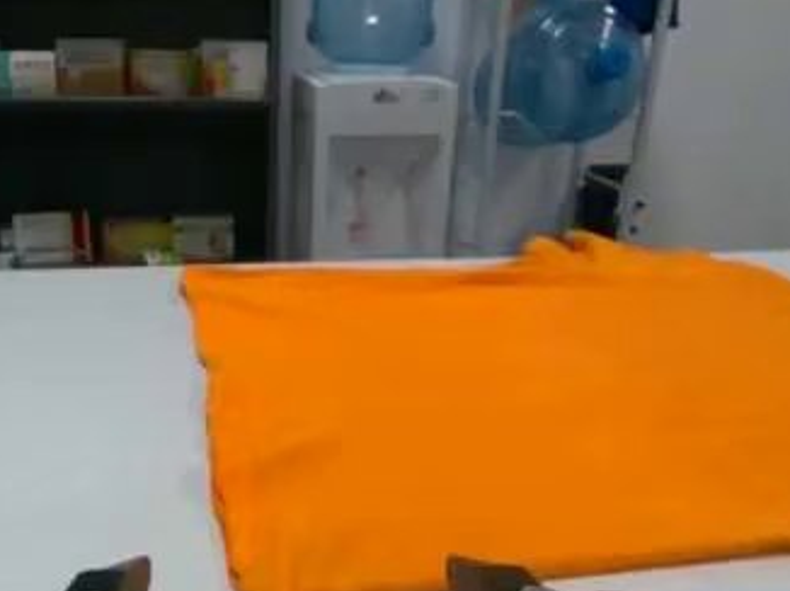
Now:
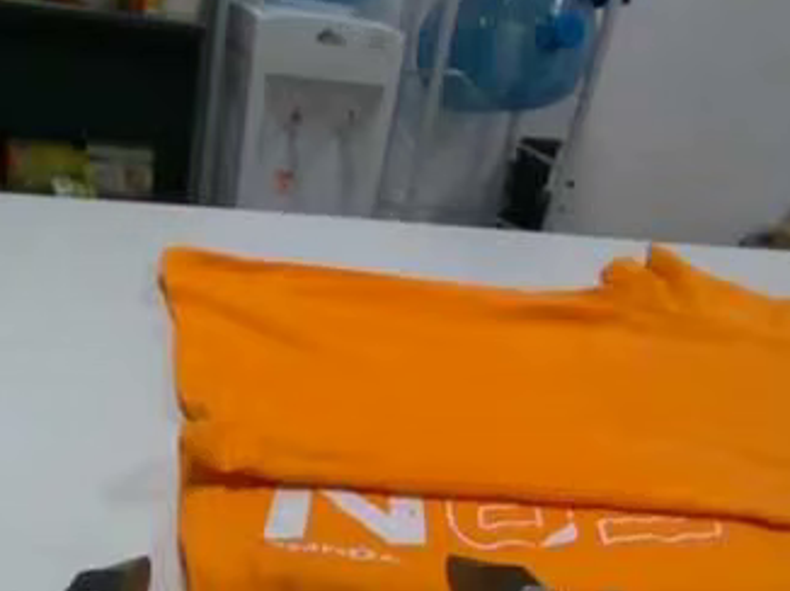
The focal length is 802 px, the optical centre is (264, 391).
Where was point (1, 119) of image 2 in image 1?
[95, 203]
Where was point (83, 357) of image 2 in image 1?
[164, 390]
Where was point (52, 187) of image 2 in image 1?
[143, 259]
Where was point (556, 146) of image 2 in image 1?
[622, 171]
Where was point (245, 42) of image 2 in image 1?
[308, 110]
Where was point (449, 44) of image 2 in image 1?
[501, 88]
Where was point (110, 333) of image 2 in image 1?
[184, 370]
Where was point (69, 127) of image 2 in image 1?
[156, 203]
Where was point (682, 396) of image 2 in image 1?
[678, 385]
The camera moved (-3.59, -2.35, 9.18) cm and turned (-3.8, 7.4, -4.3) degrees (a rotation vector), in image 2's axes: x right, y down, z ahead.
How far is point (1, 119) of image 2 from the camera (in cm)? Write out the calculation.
Match in image 1: (95, 203)
Lens distortion: small
Corrected for the turn = (95, 203) rotated by (3.8, -7.4, 4.3) degrees = (-3, 121)
Parallax in x = -3 - 1 = -4 px, too small to triangulate
Estimated depth ~ 174.8 cm
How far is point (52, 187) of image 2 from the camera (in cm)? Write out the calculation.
Match in image 1: (143, 259)
Lens distortion: small
Corrected for the turn = (143, 259) rotated by (3.8, -7.4, 4.3) degrees = (45, 186)
Parallax in x = 45 - 52 = -7 px, too small to triangulate
Estimated depth ~ 168.1 cm
